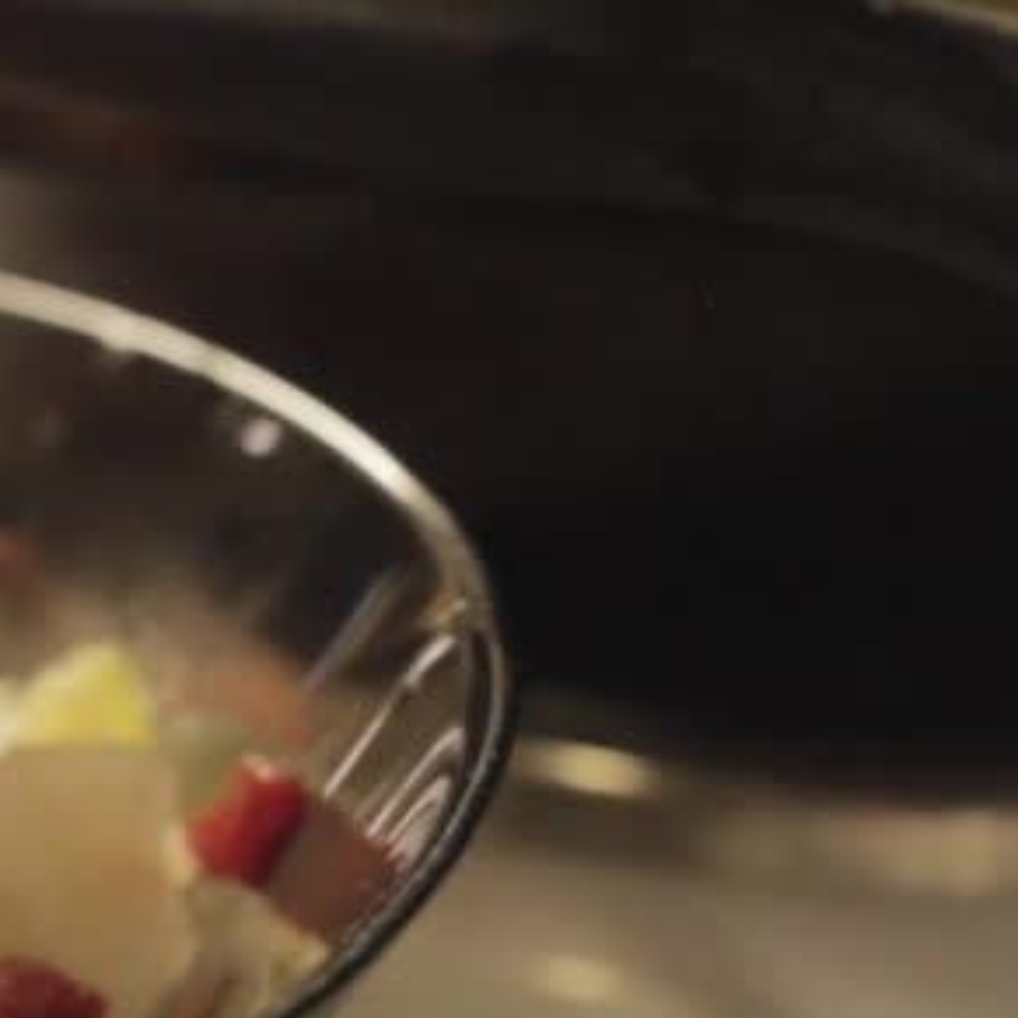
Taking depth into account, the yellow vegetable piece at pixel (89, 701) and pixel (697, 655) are 2 inches apart.
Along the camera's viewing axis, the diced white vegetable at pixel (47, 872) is 11 inches out.
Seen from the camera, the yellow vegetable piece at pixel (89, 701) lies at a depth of 12 inches.
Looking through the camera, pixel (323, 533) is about 12 inches away.
